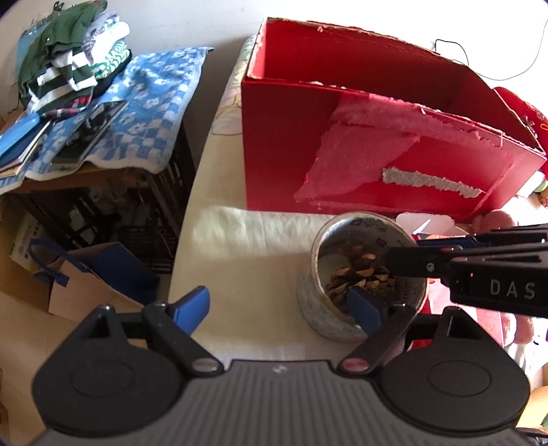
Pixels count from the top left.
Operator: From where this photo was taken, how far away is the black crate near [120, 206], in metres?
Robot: roughly 1.042 metres
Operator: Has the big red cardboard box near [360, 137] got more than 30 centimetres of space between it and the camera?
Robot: no
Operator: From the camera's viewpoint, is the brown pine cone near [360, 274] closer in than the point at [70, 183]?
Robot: yes
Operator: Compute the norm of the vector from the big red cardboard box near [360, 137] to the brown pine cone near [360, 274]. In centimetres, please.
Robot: roughly 8.9 centimetres
